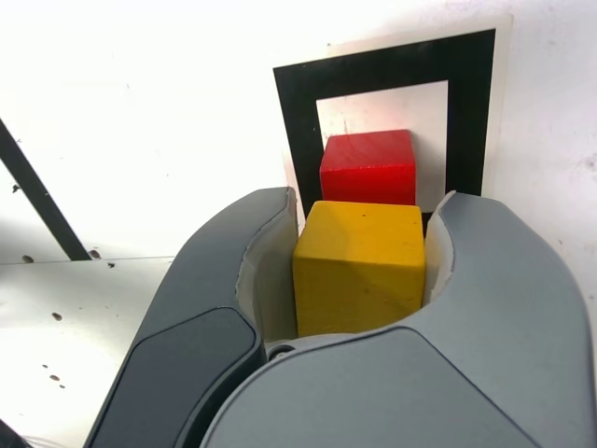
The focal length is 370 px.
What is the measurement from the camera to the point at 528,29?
0.149 metres

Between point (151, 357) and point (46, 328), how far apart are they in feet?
1.145

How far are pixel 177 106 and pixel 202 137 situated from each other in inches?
0.79

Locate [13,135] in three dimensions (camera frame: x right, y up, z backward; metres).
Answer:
(-0.173, 0.054, -0.221)

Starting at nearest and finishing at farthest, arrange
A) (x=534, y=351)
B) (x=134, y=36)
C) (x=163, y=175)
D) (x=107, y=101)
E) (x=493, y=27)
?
(x=534, y=351) → (x=493, y=27) → (x=134, y=36) → (x=107, y=101) → (x=163, y=175)

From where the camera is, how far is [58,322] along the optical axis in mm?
329

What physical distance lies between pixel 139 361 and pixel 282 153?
0.148 m

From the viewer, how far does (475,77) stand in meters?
0.162

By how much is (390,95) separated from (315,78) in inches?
1.43

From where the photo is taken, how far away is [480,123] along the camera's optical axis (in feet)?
0.566

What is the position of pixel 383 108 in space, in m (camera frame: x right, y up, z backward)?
(0.043, 0.056, -0.176)

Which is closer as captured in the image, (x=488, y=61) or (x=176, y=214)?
(x=488, y=61)

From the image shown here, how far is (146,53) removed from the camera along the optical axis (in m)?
0.180

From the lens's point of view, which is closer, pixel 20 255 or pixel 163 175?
pixel 163 175

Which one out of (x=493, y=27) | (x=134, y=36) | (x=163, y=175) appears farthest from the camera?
(x=163, y=175)

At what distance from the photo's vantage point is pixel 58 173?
0.759 ft

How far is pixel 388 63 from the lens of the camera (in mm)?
165

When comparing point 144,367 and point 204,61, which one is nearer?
point 144,367

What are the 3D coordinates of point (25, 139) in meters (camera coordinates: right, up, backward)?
(-0.165, 0.052, -0.221)

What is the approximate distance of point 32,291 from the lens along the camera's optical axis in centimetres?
30.9

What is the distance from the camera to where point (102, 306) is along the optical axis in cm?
30.4

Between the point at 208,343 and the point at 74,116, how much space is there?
0.643ft

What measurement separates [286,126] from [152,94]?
7.3 cm
